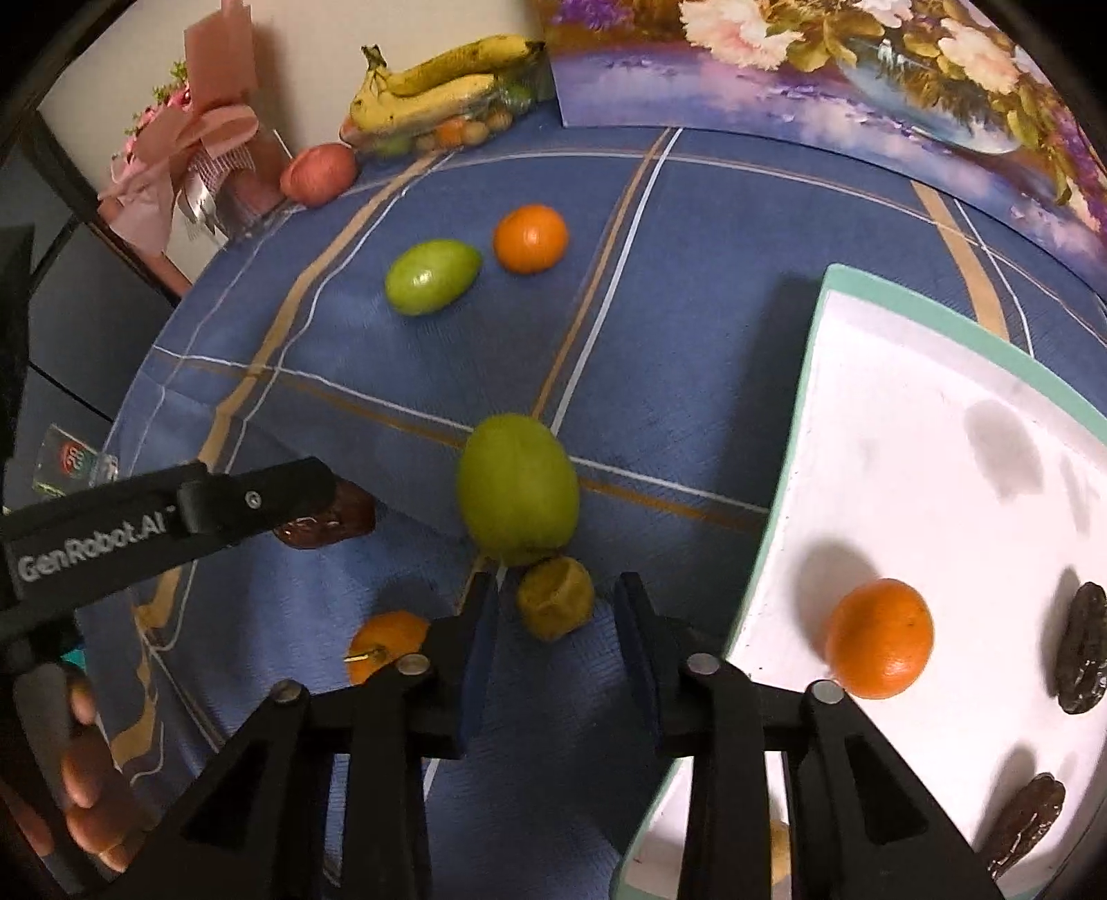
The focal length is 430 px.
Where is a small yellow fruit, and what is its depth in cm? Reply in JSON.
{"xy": [555, 595], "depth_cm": 12.0}
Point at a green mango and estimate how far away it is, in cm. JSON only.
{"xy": [428, 276], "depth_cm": 18.5}
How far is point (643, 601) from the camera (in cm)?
9.6
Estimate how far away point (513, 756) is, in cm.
12.0
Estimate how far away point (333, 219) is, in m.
0.307
